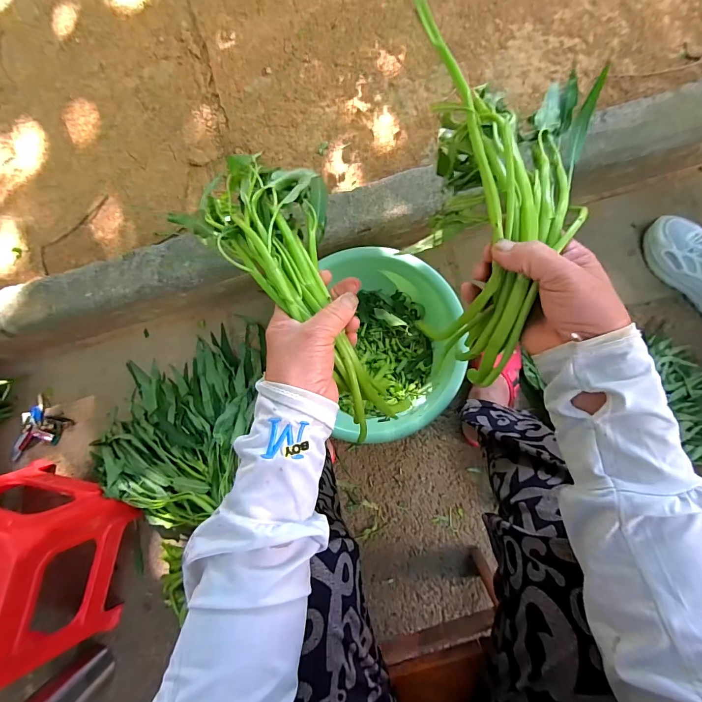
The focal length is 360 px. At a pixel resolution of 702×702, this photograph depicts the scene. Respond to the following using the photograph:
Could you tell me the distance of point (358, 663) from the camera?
0.306 metres

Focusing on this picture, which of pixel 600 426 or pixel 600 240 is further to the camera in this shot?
pixel 600 240

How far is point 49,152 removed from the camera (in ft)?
2.609

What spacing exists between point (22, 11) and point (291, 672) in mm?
1380

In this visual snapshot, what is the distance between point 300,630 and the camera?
25.1 centimetres

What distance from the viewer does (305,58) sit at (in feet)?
2.516

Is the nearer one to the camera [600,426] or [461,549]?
[600,426]

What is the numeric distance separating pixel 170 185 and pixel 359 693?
869mm

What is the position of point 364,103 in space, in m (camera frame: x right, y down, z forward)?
(0.028, -0.511, 0.745)

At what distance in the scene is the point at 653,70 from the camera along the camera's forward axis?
69.0cm

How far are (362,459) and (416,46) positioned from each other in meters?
0.864

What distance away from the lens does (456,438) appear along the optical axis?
28.07 inches

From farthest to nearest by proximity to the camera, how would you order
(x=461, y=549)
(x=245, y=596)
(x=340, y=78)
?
1. (x=340, y=78)
2. (x=461, y=549)
3. (x=245, y=596)

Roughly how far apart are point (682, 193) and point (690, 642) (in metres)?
0.881

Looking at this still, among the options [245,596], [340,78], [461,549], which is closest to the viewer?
[245,596]

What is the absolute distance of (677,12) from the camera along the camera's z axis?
0.707m

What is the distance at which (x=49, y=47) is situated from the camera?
833mm

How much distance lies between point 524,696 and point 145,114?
110.7 centimetres

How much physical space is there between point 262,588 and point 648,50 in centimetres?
108.0

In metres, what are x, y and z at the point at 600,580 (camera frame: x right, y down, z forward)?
(0.164, 0.151, 0.238)

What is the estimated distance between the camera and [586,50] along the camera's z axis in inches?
28.29

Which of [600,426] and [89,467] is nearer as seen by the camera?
[600,426]

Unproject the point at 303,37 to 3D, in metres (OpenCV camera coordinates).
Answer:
(-0.103, -0.672, 0.774)
